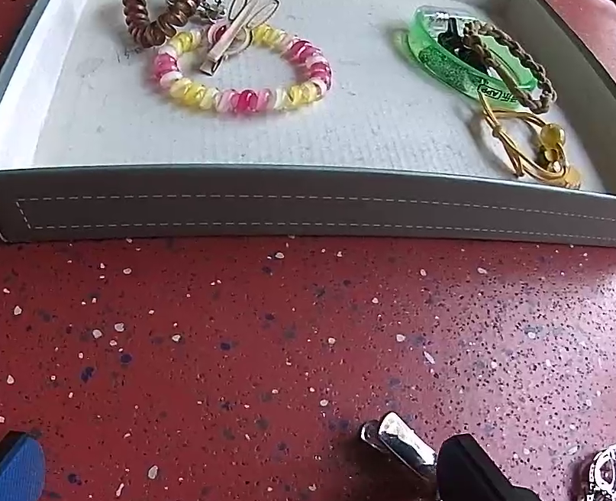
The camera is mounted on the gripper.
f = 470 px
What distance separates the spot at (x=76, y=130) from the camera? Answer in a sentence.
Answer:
Seen from the camera, the spot at (x=76, y=130) lies at a depth of 15.8cm.
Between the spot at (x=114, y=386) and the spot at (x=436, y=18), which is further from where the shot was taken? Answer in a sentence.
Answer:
Between the spot at (x=436, y=18) and the spot at (x=114, y=386), the one lying at greater depth is the spot at (x=436, y=18).
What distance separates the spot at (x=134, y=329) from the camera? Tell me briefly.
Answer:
The depth of the spot at (x=134, y=329) is 12.7cm.
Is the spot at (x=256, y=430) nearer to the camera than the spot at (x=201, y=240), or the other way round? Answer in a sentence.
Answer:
Of the spot at (x=201, y=240) and the spot at (x=256, y=430), the camera is closer to the spot at (x=256, y=430).
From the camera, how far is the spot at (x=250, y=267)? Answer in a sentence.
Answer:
In camera coordinates, the spot at (x=250, y=267) has a depth of 14.5cm.
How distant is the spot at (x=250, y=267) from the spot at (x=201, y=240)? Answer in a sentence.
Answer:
The segment joining the spot at (x=201, y=240) and the spot at (x=250, y=267) has a length of 1.8cm.
